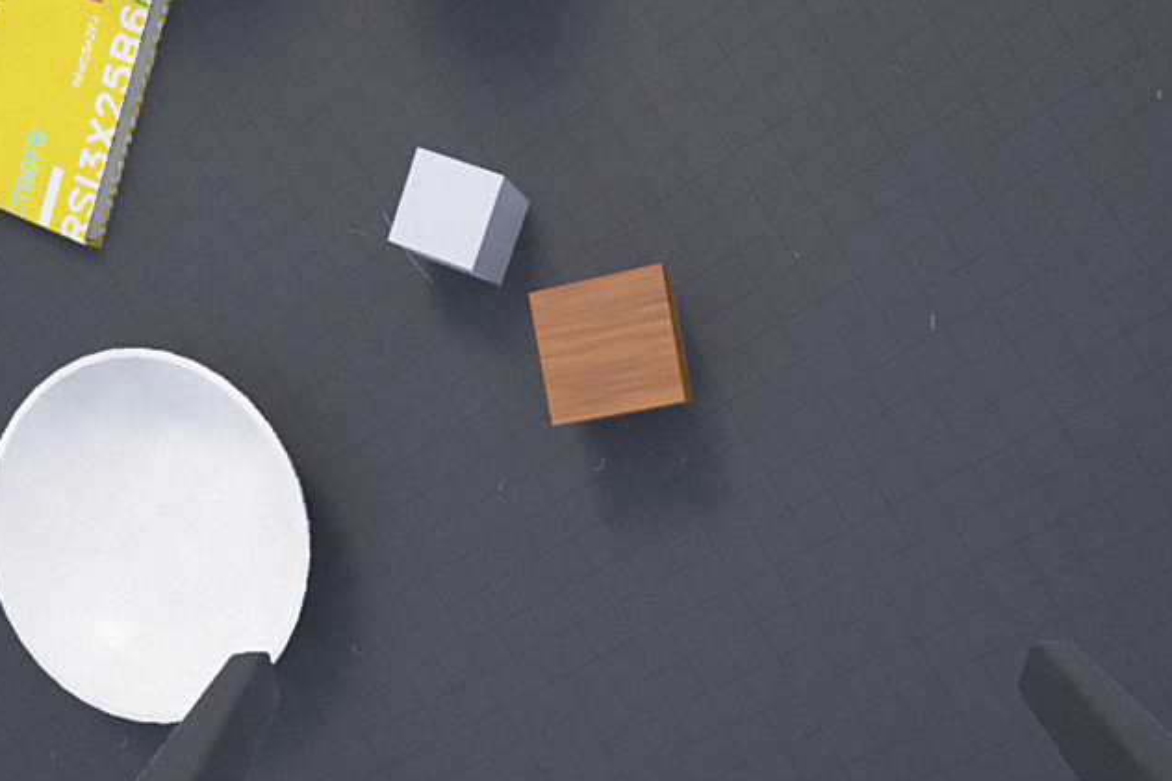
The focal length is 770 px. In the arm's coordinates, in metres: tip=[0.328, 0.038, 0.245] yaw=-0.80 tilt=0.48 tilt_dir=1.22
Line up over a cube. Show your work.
Cube: at (611, 345)
Going straight down, the gripper lands at: (707, 507)
Offset right in the picture ≈ -0.028 m
Offset up in the picture ≈ 0.057 m
Picture right, in the arm's axes = (cos(yaw), sin(yaw)) = (cos(-0.80), sin(-0.80)) = (0.697, -0.717)
Picture up, in the arm's axes = (-sin(yaw), cos(yaw)) = (0.717, 0.697)
Move = offset right × picture right + offset up × picture up = -0.028 × (0.697, -0.717) + 0.057 × (0.717, 0.697) = (0.021, 0.060) m
Target = tip + move = (0.328, 0.038) + (0.021, 0.060) = (0.349, 0.098) m
Distance to move = √(0.021² + 0.060²) = 0.064 m
Lined up already (within 0.02 m)? 0.064 ≥ 0.02, so no
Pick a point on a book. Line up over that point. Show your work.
Book: at (30, 84)
Going straight down, the gripper lands at: (707, 507)
Offset right in the picture ≈ -0.282 m
Offset up in the picture ≈ 0.176 m
Picture right, in the arm's axes = (cos(yaw), sin(yaw)) = (cos(-0.80), sin(-0.80)) = (0.697, -0.717)
Picture up, in the arm's axes = (-sin(yaw), cos(yaw)) = (0.717, 0.697)
Move = offset right × picture right + offset up × picture up = -0.282 × (0.697, -0.717) + 0.176 × (0.717, 0.697) = (-0.070, 0.325) m
Target = tip + move = (0.328, 0.038) + (-0.070, 0.325) = (0.258, 0.363) m
Distance to move = √((-0.070)² + 0.325²) = 0.332 m
Lined up already (within 0.02 m)? 0.332 ≥ 0.02, so no
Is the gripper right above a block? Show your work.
Block: at (458, 216)
Going straight down, the gripper lands at: (707, 507)
Offset right in the picture ≈ -0.082 m
Offset up in the picture ≈ 0.103 m
Picture right, in the arm's axes = (cos(yaw), sin(yaw)) = (cos(-0.80), sin(-0.80)) = (0.697, -0.717)
Picture up, in the arm's axes = (-sin(yaw), cos(yaw)) = (0.717, 0.697)
Move = offset right × picture right + offset up × picture up = -0.082 × (0.697, -0.717) + 0.103 × (0.717, 0.697) = (0.017, 0.131) m
Target = tip + move = (0.328, 0.038) + (0.017, 0.131) = (0.345, 0.169) m
Distance to move = √(0.017² + 0.131²) = 0.132 m
Lined up (within 0.02 m)? 0.132 ≥ 0.02, so no
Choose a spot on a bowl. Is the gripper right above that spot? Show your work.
Bowl: at (145, 531)
Going straight down, the gripper lands at: (707, 507)
Offset right in the picture ≈ -0.241 m
Offset up in the picture ≈ -0.014 m
Picture right, in the arm's axes = (cos(yaw), sin(yaw)) = (cos(-0.80), sin(-0.80)) = (0.697, -0.717)
Picture up, in the arm's axes = (-sin(yaw), cos(yaw)) = (0.717, 0.697)
Move = offset right × picture right + offset up × picture up = -0.241 × (0.697, -0.717) + (-0.014) × (0.717, 0.697) = (-0.178, 0.163) m
Target = tip + move = (0.328, 0.038) + (-0.178, 0.163) = (0.150, 0.201) m
Distance to move = √((-0.178)² + 0.163²) = 0.241 m
Lined up (within 0.02 m)? 0.241 ≥ 0.02, so no
